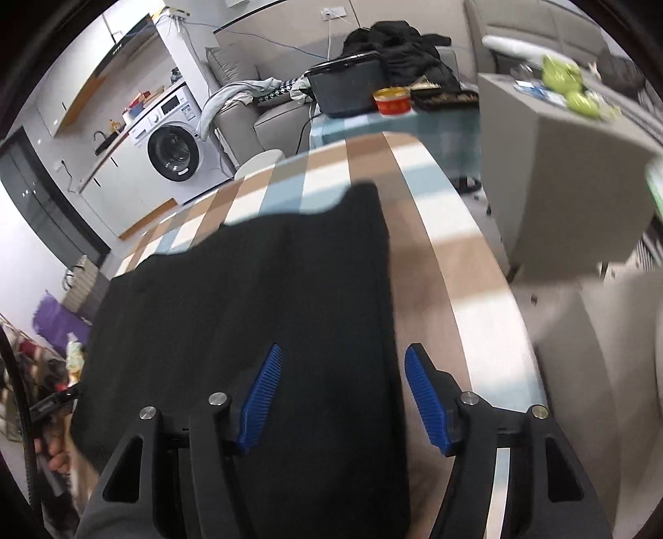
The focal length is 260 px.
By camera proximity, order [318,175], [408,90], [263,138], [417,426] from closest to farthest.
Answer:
[417,426] < [318,175] < [408,90] < [263,138]

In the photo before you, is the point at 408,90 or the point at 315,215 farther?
the point at 408,90

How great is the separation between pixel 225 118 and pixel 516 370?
1.83 m

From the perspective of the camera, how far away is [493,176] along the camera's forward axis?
560mm

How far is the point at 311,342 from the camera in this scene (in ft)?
0.60

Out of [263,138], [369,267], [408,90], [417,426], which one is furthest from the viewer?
[263,138]

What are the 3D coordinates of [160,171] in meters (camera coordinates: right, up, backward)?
(-1.596, 1.004, -1.677)

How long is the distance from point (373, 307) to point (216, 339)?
143 mm

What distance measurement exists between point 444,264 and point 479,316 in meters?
0.06

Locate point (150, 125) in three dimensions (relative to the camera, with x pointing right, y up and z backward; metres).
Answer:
(-1.627, 1.368, -1.393)

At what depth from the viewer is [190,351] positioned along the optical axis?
209 millimetres

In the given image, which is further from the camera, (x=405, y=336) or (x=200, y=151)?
(x=200, y=151)

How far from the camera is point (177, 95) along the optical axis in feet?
4.15

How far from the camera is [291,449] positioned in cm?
13.8

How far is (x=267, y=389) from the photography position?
95 millimetres

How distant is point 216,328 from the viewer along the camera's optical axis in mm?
216

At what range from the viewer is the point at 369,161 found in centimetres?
33.8

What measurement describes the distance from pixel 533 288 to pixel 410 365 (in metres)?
0.70

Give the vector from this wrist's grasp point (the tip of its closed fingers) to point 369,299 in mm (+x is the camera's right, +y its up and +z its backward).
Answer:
(21, 25, -61)

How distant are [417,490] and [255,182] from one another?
0.47 meters

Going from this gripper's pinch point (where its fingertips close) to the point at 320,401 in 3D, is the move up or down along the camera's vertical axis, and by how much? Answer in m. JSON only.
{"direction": "down", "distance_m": 0.040}

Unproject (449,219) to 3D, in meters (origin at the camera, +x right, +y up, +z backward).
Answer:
(0.107, 0.064, -0.228)

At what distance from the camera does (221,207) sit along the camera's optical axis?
15.74 inches

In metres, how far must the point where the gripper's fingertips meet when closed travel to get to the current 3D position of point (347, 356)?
0.04

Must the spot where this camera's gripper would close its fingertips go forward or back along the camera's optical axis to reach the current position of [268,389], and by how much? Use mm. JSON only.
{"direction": "back", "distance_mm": 33}

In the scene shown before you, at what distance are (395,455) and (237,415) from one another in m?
0.10
